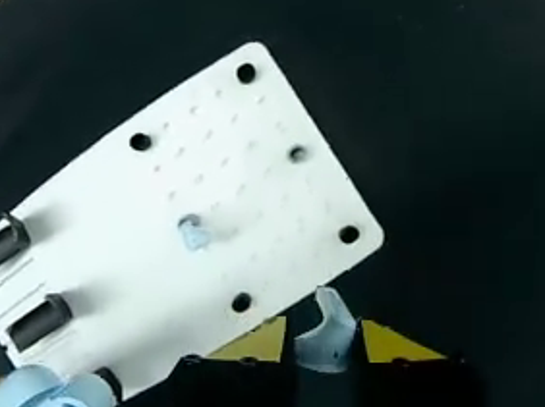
Roughly how far is the point at (538, 114) from the point at (169, 350) in the actual scene?
31.8 cm
what is distance of the point at (28, 4) to the camera
26.2 cm
Along the viewing direction, how far away is the point at (470, 257)?
26.2 cm
So how far away from us is the point at (99, 80) in this picture?
26.2 cm
what depth is the point at (169, 350) at
26.1 cm
